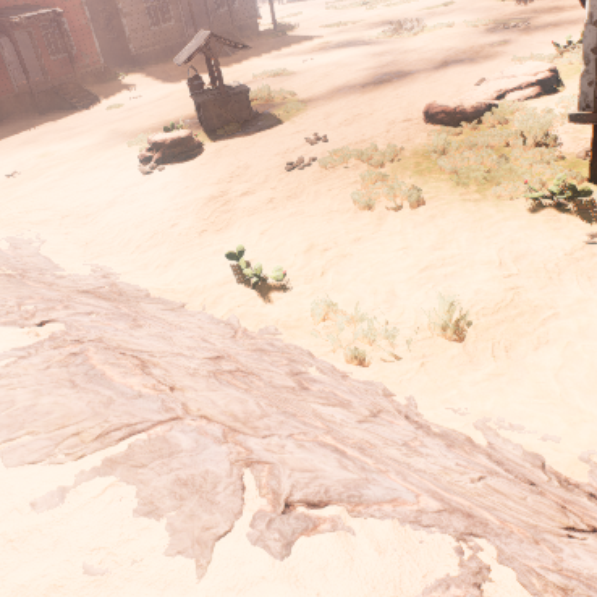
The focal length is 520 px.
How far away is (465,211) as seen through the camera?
717 centimetres

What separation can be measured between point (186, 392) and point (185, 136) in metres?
9.87

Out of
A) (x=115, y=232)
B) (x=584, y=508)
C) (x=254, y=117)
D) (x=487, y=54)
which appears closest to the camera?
(x=584, y=508)

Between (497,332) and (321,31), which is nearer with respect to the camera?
(497,332)

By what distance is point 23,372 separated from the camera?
2041 mm

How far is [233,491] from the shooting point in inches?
58.4

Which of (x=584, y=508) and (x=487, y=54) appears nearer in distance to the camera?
(x=584, y=508)

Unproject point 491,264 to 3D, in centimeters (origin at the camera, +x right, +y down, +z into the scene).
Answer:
(211, -43, 610)

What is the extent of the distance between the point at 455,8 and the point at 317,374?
24.5 metres

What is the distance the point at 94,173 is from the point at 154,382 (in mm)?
10838

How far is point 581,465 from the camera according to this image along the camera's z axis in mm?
3859

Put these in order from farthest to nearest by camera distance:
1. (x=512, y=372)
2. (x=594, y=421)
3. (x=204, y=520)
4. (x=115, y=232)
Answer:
(x=115, y=232), (x=512, y=372), (x=594, y=421), (x=204, y=520)

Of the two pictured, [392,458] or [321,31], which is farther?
[321,31]

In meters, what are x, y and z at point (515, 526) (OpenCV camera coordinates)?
(0.69, 0.72, 1.95)

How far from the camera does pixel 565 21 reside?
53.8 ft

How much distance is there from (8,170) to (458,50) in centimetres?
1373

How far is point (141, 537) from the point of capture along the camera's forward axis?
132cm

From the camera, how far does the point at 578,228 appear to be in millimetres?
6434

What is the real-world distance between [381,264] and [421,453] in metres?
3.85

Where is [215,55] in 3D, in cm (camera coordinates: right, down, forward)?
(-202, -597, 1182)

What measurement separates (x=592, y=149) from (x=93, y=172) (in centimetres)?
999

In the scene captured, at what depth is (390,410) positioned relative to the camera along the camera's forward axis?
12.9 feet

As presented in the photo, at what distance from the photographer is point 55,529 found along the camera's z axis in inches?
51.6
